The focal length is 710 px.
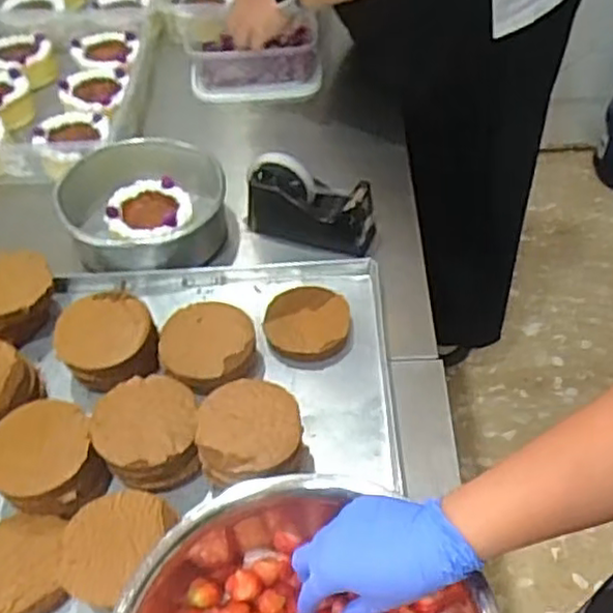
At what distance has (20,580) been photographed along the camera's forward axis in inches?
24.08

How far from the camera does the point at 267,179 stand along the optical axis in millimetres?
891

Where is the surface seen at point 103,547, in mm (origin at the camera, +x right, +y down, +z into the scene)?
(-172, 204, 592)

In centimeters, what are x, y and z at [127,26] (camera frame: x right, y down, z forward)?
(-28.0, -44.0, 120.6)

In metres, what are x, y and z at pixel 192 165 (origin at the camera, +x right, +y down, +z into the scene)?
(-0.146, -0.179, 0.953)

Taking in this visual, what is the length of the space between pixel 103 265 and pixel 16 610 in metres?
0.418

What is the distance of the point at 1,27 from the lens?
1208 millimetres

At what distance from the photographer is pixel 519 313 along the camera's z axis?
172.5cm

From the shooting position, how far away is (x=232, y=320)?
76.1cm

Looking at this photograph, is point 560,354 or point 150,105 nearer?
point 150,105

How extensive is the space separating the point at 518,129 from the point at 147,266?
68.0 centimetres

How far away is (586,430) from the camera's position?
430mm

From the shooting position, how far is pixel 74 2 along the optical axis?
1.316 m

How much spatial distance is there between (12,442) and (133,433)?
10.6 cm

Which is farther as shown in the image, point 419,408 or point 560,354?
point 560,354

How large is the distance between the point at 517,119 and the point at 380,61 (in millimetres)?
266

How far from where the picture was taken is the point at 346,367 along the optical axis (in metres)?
0.765

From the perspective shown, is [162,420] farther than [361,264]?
No

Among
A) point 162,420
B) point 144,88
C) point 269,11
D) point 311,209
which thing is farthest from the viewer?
point 144,88

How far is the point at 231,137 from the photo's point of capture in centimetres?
118.6

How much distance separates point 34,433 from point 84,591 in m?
0.163

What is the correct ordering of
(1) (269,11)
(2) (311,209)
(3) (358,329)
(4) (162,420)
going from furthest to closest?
(1) (269,11) > (2) (311,209) > (3) (358,329) > (4) (162,420)

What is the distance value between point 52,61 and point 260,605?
0.954 m
